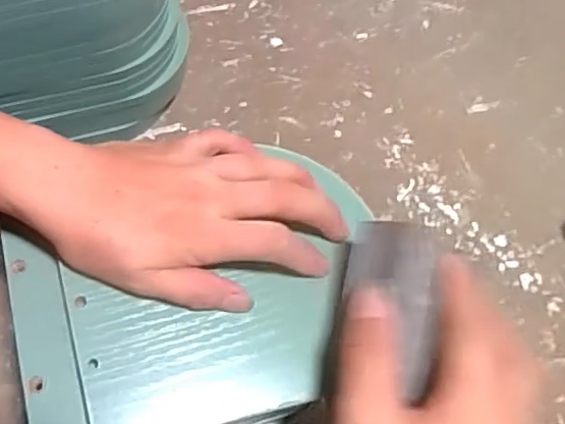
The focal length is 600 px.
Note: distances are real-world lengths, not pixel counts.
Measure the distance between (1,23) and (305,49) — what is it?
325mm

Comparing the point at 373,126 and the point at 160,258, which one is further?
the point at 373,126

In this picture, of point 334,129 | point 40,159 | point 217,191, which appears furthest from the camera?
point 334,129

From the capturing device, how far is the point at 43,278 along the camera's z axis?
312mm

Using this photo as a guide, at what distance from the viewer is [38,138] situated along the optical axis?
28.5 centimetres

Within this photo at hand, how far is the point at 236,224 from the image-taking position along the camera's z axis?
0.30 metres

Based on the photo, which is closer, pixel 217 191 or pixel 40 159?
pixel 40 159

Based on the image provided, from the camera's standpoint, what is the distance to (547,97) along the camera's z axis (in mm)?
618

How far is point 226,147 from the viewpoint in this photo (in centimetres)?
33.0

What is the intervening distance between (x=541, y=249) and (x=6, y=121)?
43.3 cm

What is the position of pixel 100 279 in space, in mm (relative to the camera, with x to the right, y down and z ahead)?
(-92, 34, 293)

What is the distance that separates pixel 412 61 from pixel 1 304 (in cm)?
43.6

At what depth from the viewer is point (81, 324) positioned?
0.30 m

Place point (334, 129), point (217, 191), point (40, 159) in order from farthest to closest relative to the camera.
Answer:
point (334, 129) → point (217, 191) → point (40, 159)

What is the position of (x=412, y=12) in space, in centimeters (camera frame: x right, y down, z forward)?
(12.4, -20.3, 64.0)

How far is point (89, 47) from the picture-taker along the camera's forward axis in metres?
0.39

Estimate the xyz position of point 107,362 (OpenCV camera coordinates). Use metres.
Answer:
(-0.087, 0.074, 0.290)

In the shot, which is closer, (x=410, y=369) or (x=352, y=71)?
(x=410, y=369)

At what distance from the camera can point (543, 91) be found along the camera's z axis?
24.43 inches

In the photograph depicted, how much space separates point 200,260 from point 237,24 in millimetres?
365

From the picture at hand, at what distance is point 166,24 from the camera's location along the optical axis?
0.44 meters

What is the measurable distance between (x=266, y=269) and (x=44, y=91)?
0.716 feet

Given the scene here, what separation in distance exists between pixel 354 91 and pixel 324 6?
0.355 ft
